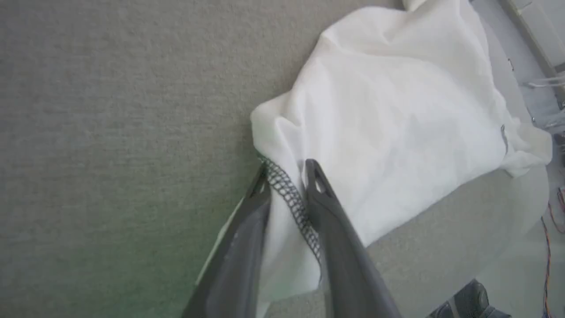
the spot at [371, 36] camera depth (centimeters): 18.9
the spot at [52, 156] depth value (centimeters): 8.0
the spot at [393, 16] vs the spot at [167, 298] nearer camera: spot at [167, 298]
